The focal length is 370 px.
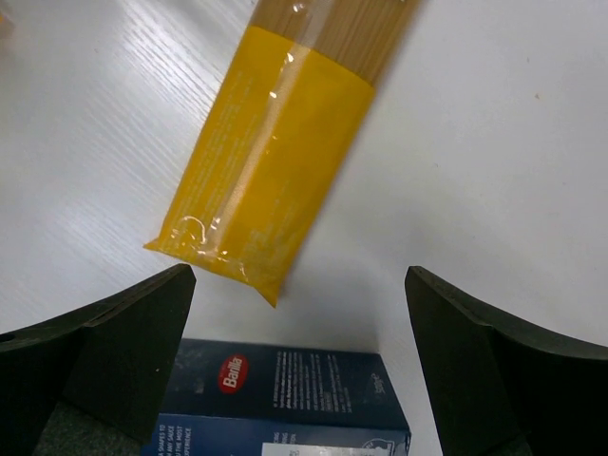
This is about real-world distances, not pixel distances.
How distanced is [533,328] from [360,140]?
0.571 ft

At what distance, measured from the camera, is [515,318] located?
3.51 inches

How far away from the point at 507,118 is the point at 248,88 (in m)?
0.167

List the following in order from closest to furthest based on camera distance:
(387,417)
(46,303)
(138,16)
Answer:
(387,417), (138,16), (46,303)

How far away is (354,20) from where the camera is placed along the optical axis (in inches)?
7.93

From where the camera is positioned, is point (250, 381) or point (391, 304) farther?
point (391, 304)

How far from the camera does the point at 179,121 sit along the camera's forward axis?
23.0cm

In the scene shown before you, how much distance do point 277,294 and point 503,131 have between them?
18.6cm

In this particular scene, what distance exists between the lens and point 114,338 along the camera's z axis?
0.301ft

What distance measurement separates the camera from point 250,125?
0.688ft

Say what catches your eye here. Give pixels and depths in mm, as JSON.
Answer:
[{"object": "box", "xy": [285, 389], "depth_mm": 211}]

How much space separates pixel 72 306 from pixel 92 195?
0.254 feet

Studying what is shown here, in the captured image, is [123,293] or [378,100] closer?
[123,293]

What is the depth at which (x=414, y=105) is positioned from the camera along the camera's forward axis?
0.778 feet

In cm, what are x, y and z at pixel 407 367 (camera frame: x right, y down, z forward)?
(6.9, 10.4, 27.1)

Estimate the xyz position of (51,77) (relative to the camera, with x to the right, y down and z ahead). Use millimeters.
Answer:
(-157, -89, 221)

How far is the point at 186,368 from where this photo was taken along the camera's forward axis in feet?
0.723

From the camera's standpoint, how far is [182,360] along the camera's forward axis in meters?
0.228
